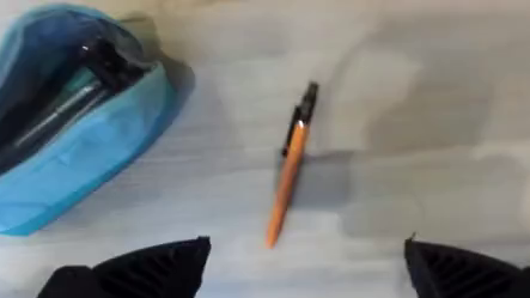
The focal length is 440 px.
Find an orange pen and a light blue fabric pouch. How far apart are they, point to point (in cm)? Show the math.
Orange pen: pixel (303, 111), depth ≈ 34.8 cm
Light blue fabric pouch: pixel (11, 204), depth ≈ 34.9 cm
Offset across the image ≈ 24.4 cm
Depth offset = 34.9 − 34.8 = 0.1 cm
Total distance = √(offset across the image² + depth offset²) = √(24.4² + 0.1²) = 24.4 cm
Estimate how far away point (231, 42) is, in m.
0.350
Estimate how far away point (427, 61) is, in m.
0.331
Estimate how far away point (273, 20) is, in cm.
34.1
